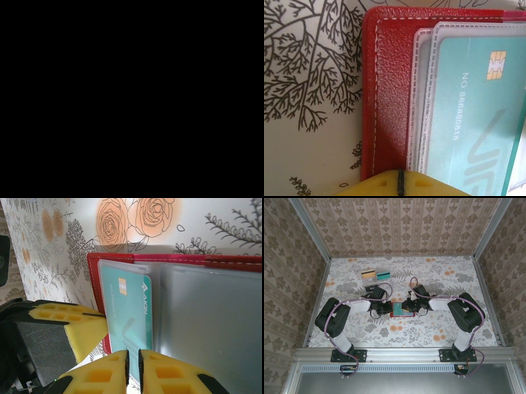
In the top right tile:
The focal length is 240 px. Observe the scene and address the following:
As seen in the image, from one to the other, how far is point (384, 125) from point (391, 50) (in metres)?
0.024

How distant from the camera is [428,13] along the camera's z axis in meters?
0.074

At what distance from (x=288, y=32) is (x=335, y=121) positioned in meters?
0.030

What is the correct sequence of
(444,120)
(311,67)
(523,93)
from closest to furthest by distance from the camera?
(311,67)
(444,120)
(523,93)

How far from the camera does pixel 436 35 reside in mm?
77

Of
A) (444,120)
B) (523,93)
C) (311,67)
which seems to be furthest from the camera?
(523,93)

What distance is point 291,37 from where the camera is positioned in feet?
0.208

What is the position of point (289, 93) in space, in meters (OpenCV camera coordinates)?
(-0.029, -0.001, 0.067)

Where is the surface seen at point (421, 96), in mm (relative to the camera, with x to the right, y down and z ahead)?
(9, -1, 82)

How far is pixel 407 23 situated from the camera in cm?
7.2

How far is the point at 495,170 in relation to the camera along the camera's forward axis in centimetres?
12.1

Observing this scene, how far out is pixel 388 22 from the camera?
69 mm

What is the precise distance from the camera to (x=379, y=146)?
82mm

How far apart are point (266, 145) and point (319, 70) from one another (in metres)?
0.026

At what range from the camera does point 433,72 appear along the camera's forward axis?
0.081 m

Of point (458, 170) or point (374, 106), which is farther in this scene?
point (458, 170)

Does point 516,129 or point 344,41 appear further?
point 516,129

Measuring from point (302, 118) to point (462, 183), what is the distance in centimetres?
7.5

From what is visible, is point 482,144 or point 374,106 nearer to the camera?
point 374,106

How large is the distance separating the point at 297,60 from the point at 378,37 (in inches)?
0.91

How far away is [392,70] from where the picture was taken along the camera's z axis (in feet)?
0.243

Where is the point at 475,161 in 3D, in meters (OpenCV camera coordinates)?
(0.036, 0.028, 0.108)
